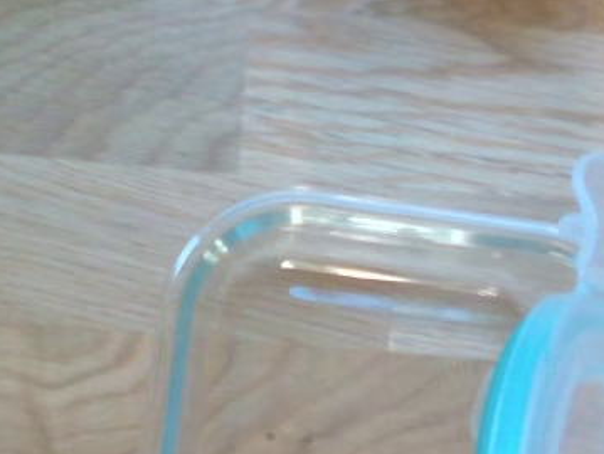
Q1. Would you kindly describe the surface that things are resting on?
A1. Things are resting on a light brown surface with a wood-grain pattern.

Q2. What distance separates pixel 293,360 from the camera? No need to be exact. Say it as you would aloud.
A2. Thirty-one centimetres

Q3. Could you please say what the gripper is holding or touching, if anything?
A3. Can't tell; no gripper is clearly visible

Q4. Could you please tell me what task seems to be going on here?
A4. Possibly handling a clear container and its lid

